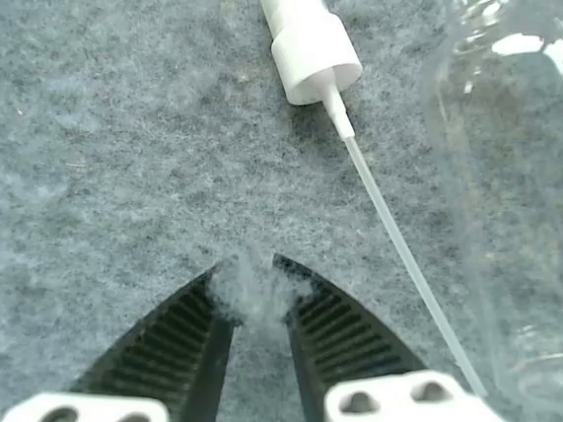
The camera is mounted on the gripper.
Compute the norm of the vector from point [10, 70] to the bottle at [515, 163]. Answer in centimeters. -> About 16.4 centimeters apart.
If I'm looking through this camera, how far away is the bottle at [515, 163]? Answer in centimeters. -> The depth is 13.9 centimeters.
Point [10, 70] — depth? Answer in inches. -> About 5.6 inches.
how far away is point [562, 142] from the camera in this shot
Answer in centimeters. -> Estimated at 14.0 centimeters.
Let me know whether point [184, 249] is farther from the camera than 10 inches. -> Nope.
